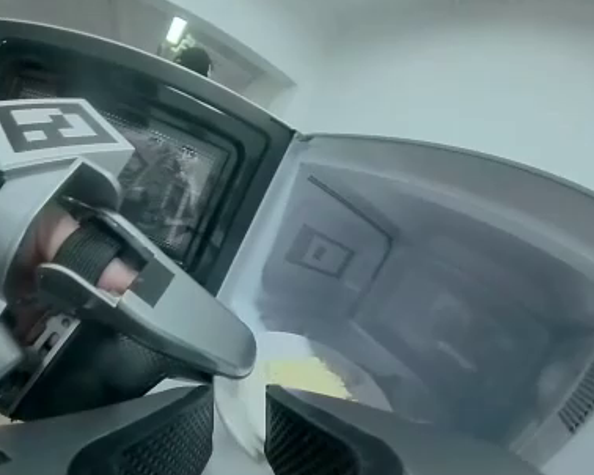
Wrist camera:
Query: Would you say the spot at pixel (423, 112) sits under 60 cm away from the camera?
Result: No
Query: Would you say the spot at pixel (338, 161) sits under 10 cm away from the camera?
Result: No
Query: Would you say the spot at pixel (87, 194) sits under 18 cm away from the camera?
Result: Yes
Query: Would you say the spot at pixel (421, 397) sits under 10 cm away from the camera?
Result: No
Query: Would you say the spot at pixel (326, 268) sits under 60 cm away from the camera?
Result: Yes
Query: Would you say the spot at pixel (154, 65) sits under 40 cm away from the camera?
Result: Yes
